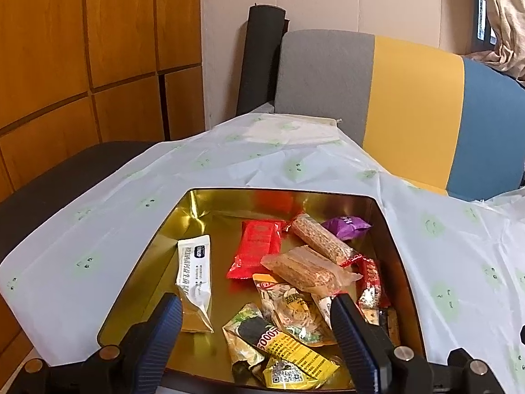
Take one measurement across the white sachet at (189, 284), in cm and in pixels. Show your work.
Physical span ≈ 3.9 cm
Edge pixels: (176, 285), (210, 283)
Apparent span = sqrt((210 - 176)^2 + (285 - 283)^2) = 34 px
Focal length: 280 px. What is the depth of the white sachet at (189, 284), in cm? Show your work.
Depth = focal length * physical span / apparent span = 280 * 3.9 / 34 = 32.1 cm
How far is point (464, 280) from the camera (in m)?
0.30
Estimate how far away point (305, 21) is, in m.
1.05
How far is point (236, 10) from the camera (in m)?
1.11
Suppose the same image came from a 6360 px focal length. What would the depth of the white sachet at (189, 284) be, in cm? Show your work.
Depth = focal length * physical span / apparent span = 6360 * 3.9 / 34 = 729.5 cm
